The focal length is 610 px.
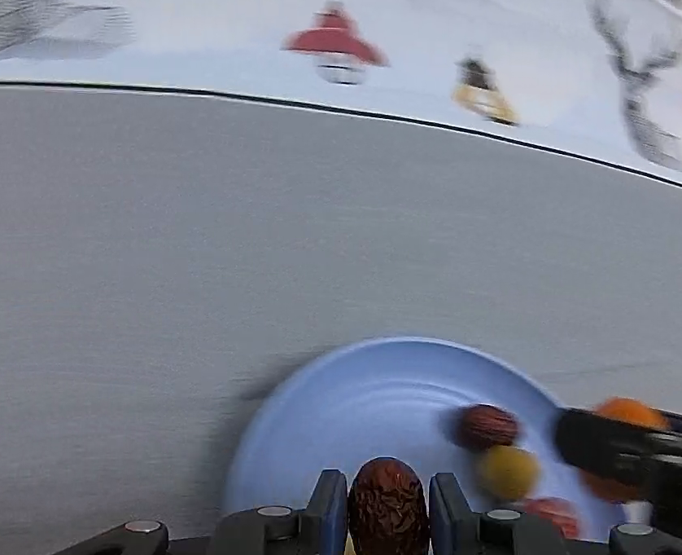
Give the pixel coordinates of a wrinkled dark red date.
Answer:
(391, 521)

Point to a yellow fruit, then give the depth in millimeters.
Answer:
[507,469], 264 millimeters

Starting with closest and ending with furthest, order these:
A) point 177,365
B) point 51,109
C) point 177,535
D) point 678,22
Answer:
point 177,535
point 177,365
point 51,109
point 678,22

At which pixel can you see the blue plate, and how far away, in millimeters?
[326, 397], 255 millimeters

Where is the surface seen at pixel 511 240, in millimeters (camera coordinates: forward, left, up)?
(402, -115, 27)

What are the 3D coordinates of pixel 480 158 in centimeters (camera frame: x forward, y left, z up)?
(44.6, -10.4, 9.1)

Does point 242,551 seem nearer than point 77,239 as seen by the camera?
Yes

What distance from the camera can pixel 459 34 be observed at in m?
0.497

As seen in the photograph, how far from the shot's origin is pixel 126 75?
0.352 metres

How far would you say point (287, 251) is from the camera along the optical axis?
31.9 cm

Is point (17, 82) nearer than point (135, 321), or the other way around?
point (135, 321)

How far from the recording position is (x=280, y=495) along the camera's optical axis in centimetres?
22.8

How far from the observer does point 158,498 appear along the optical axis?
216 millimetres

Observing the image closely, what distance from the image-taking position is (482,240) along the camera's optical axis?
15.31 inches

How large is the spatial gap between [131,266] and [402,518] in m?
0.196

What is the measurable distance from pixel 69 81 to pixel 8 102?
42 mm

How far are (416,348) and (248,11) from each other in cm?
28.6

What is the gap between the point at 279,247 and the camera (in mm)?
319

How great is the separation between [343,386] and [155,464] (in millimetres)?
88

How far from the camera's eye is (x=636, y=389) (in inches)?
14.24
